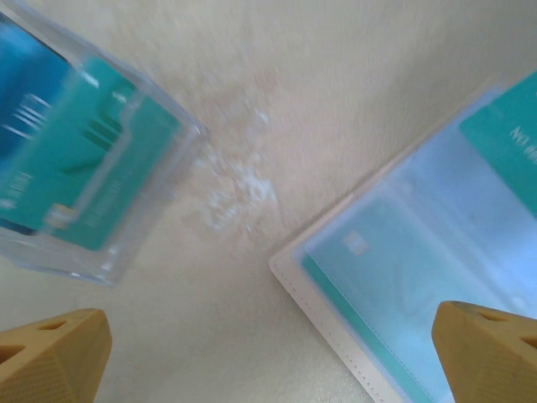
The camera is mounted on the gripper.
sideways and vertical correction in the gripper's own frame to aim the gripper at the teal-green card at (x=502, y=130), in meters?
Go 0.081m to the right and 0.044m up.

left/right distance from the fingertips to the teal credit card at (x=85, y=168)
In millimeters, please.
91mm to the left, more or less.

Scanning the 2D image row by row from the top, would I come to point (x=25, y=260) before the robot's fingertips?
Yep.

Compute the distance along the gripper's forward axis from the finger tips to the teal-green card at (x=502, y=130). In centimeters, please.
4.2cm.

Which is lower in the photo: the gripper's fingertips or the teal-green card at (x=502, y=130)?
In the photo, the gripper's fingertips appear lower than the teal-green card at (x=502, y=130).

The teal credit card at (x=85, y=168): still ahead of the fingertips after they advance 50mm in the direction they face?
Yep.

